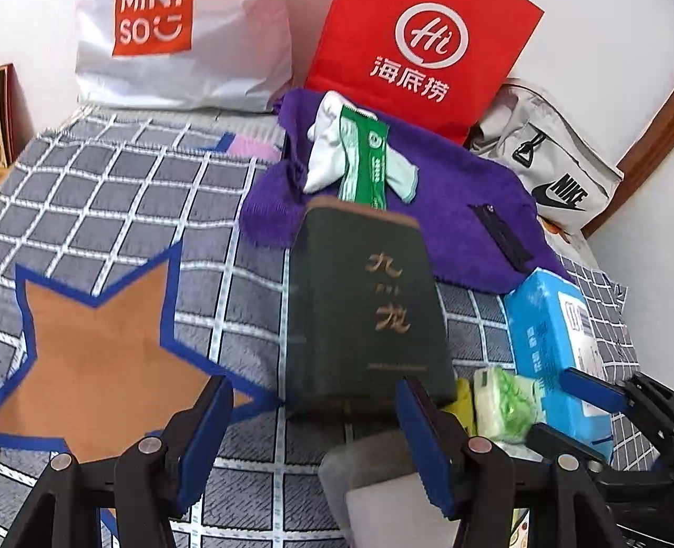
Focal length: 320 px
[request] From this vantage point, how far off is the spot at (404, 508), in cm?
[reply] 12.5 cm
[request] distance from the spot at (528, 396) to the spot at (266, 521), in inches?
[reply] 7.7 in
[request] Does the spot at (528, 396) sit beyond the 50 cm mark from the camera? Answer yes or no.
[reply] no
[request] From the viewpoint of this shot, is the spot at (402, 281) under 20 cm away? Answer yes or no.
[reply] yes
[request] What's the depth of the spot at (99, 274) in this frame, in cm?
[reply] 16.9 cm
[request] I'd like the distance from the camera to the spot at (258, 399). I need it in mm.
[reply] 166 mm
